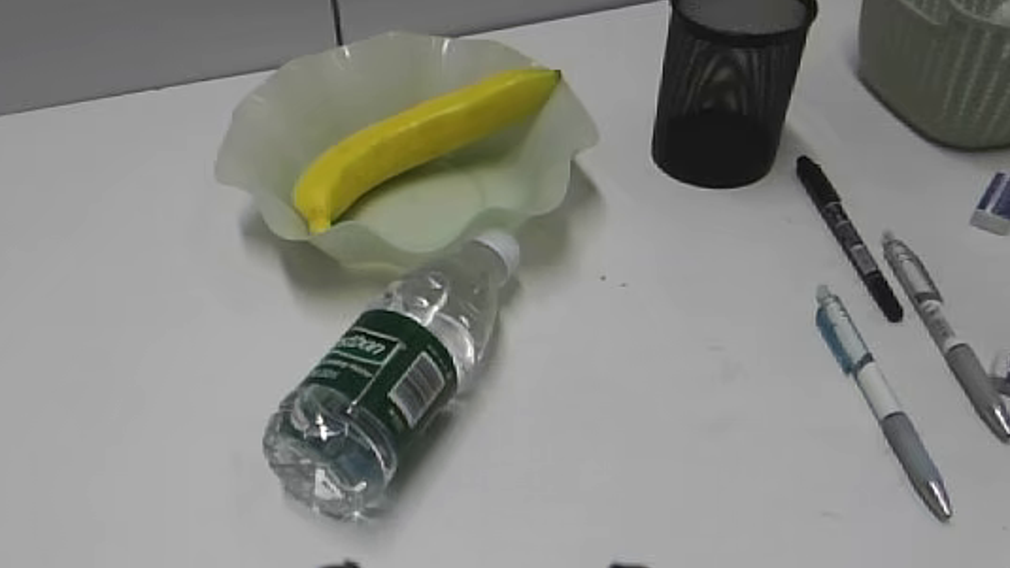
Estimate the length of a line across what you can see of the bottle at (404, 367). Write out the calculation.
Actual size ~ 5.5 cm
Endpoints: (351, 328), (449, 401)
Apparent size = sqrt((449 - 351)**2 + (401 - 328)**2) = 122 px
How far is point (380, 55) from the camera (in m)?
0.60
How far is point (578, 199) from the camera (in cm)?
56.9
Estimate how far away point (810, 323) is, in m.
0.49
